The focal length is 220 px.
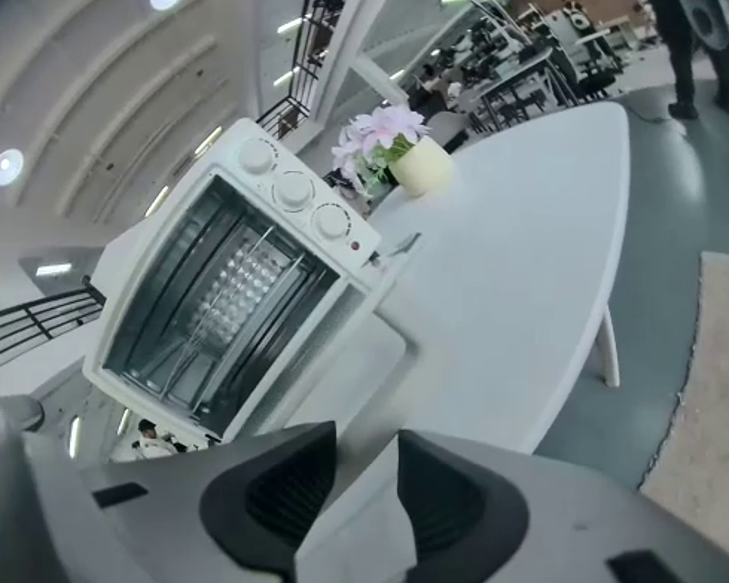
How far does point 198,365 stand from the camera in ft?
1.318

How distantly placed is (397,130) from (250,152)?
0.730ft

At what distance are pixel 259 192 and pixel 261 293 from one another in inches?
11.94

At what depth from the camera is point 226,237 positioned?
0.438 metres

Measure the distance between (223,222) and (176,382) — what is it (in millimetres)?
301

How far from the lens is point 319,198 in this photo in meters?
0.283

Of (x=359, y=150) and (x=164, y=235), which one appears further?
(x=359, y=150)

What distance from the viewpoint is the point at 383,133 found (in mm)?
318

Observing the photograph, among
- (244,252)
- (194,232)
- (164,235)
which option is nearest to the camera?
(164,235)

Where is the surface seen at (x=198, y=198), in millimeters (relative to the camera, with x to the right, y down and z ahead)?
(-210, -123, 241)

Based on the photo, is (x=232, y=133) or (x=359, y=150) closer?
(x=232, y=133)

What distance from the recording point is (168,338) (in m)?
0.390

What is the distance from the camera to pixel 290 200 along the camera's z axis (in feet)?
0.869

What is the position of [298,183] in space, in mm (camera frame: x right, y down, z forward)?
(-82, -137, 266)

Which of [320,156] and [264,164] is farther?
[320,156]

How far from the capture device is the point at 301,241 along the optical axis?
0.957ft

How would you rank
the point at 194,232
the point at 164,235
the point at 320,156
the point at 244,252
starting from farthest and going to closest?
the point at 320,156 > the point at 244,252 > the point at 194,232 > the point at 164,235

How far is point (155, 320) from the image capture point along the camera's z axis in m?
0.324

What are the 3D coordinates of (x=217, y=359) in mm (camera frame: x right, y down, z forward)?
(-353, 156, 468)

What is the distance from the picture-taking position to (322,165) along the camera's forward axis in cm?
664.1

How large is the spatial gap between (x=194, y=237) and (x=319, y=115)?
643.5 centimetres

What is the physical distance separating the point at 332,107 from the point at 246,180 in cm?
603.5

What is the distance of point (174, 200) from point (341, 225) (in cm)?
21.5
